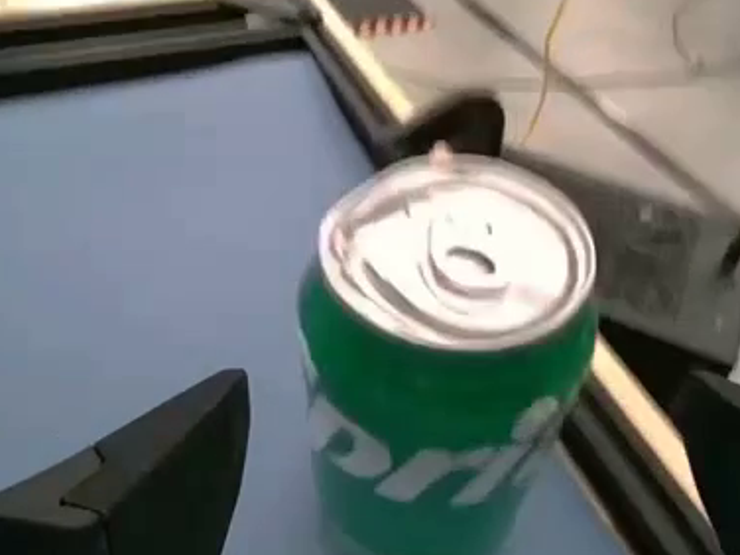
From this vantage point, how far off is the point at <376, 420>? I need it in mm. Roughly 128mm.
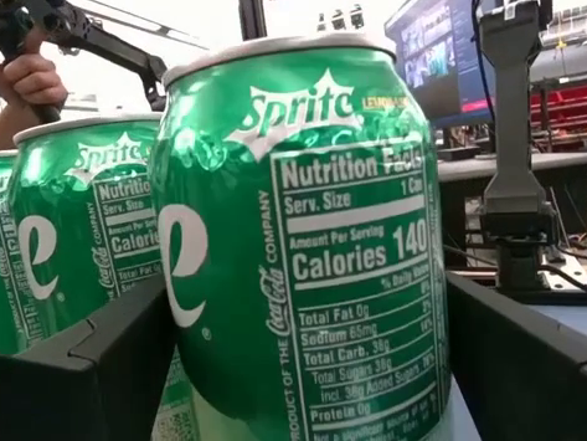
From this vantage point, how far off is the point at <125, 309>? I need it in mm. Roughly 77mm.
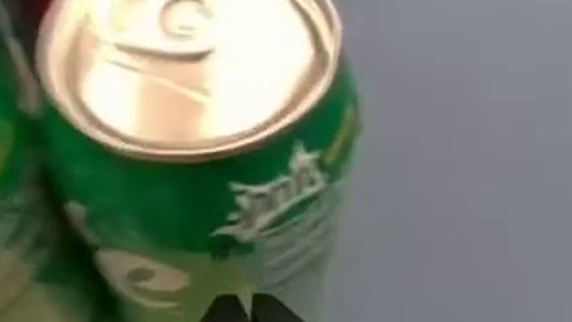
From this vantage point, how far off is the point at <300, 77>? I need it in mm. Roughly 104mm.
